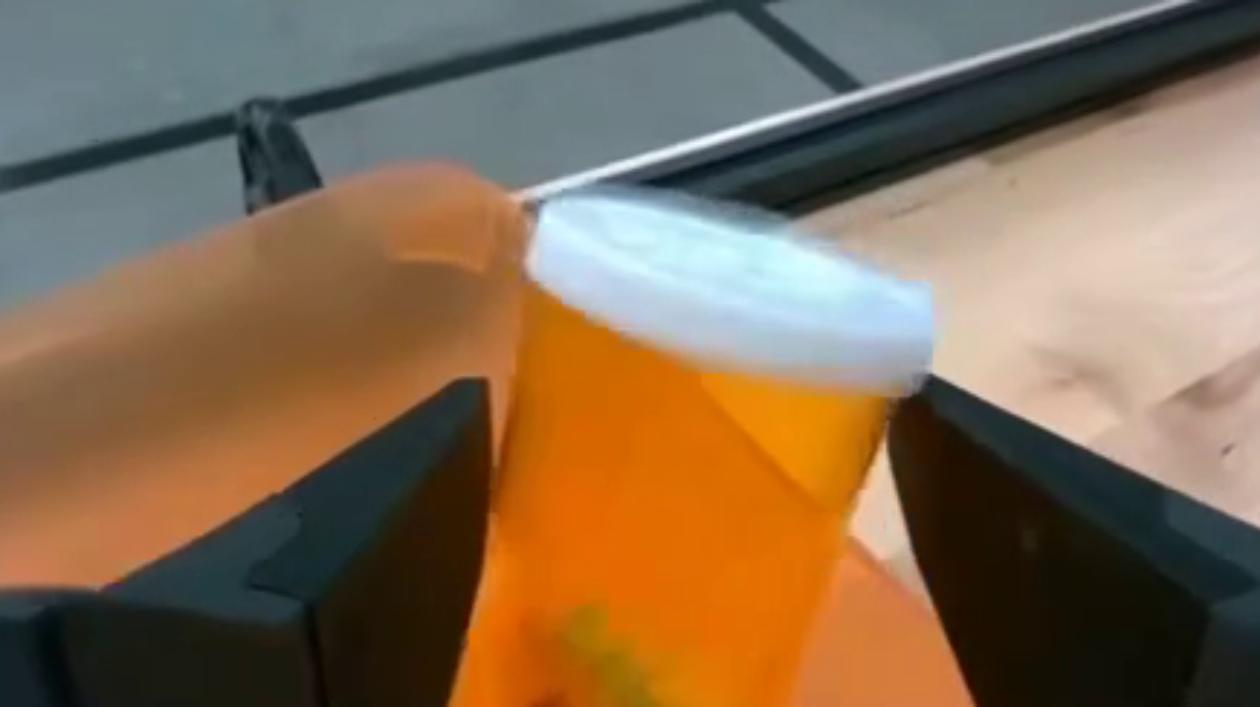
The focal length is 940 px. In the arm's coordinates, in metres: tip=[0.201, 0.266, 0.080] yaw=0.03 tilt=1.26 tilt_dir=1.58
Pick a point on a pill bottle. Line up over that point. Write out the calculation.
Pill bottle: pixel (653, 508)
Going straight down, the gripper lands at: (701, 419)
Offset right in the picture ~ -0.006 m
Offset up in the picture ~ -0.012 m
Picture right, in the arm's axes = (cos(yaw), sin(yaw)) = (cos(0.03), sin(0.03)) = (1.000, 0.030)
Picture up, in the arm's axes = (-sin(yaw), cos(yaw)) = (-0.030, 1.000)
Move = offset right * picture right + offset up * picture up = -0.006 * (1.000, 0.030) + (-0.012) * (-0.030, 1.000) = (-0.006, -0.012) m
New position = tip + move = (0.201, 0.266) + (-0.006, -0.012) = (0.195, 0.254) m
Distance to move = sqrt((-0.006)**2 + (-0.012)**2) = 0.013 m
Lined up to begin with (within 0.02 m)? 0.013 < 0.02, so yes
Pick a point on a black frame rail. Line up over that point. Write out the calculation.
Black frame rail: pixel (1073, 56)
Going straight down, the gripper lands at: (701, 419)
Offset right in the picture ~ 0.151 m
Offset up in the picture ~ 0.224 m
Picture right, in the arm's axes = (cos(yaw), sin(yaw)) = (cos(0.03), sin(0.03)) = (1.000, 0.030)
Picture up, in the arm's axes = (-sin(yaw), cos(yaw)) = (-0.030, 1.000)
Move = offset right * picture right + offset up * picture up = 0.151 * (1.000, 0.030) + 0.224 * (-0.030, 1.000) = (0.144, 0.229) m
New position = tip + move = (0.201, 0.266) + (0.144, 0.229) = (0.345, 0.495) m
Distance to move = sqrt(0.144**2 + 0.229**2) = 0.271 m
Lined up to begin with (within 0.02 m)? 0.271 >= 0.02, so no
